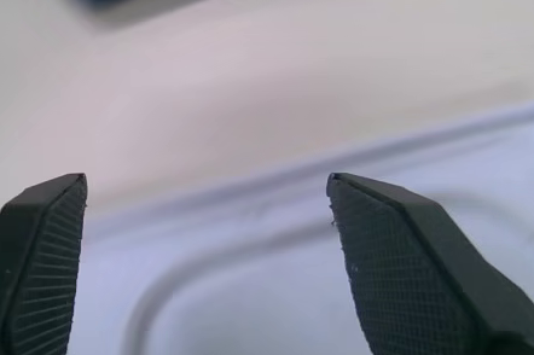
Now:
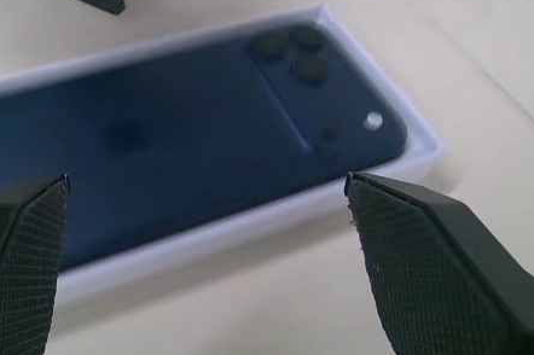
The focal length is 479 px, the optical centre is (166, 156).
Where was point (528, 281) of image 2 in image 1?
on the gripper
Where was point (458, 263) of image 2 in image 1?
on the gripper
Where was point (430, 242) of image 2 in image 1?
on the gripper
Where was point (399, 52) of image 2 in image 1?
out of view
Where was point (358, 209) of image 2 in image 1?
on the gripper
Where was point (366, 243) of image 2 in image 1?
on the gripper
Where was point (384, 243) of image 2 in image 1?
on the gripper
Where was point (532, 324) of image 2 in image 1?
on the gripper
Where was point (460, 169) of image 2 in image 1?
out of view
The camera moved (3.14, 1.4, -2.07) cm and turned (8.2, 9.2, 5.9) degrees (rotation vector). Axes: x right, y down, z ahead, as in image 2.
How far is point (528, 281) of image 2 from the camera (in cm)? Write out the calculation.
In image 1: it moves with the camera, so can't triangulate
Depth by eye ≈ 6.1 cm
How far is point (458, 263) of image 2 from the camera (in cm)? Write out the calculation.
In image 1: it moves with the camera, so can't triangulate
Depth by eye ≈ 6.5 cm
